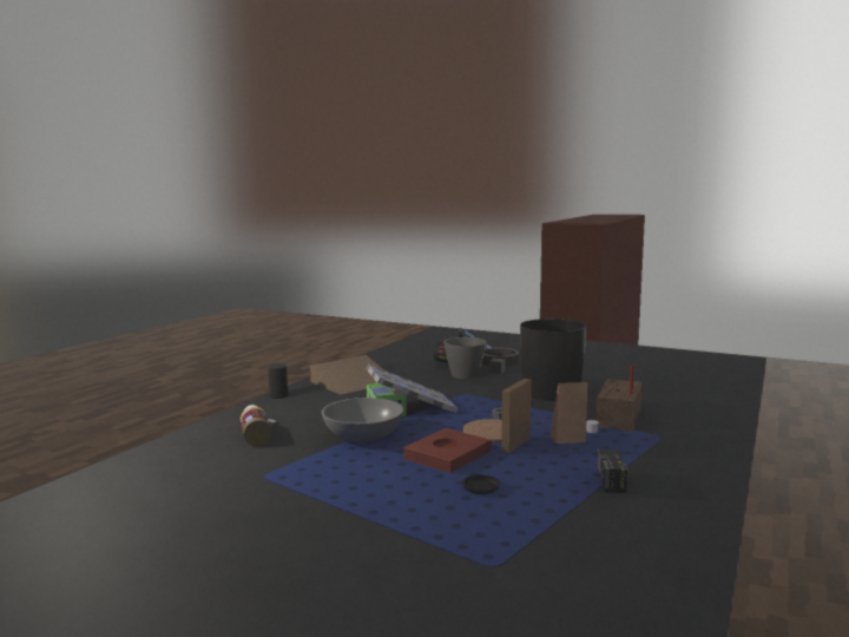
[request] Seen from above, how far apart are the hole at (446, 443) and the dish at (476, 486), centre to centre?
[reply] 132 millimetres
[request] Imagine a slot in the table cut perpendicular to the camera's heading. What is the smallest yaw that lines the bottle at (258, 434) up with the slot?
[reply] 72 deg
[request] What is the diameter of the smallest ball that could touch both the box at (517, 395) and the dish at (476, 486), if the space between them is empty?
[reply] 110 millimetres
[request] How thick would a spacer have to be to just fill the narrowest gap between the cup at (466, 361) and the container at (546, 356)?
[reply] 106 millimetres
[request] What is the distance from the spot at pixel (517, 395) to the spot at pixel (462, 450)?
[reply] 124 millimetres
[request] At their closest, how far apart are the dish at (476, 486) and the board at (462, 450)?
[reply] 40 millimetres
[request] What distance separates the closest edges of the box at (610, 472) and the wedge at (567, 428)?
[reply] 118 millimetres
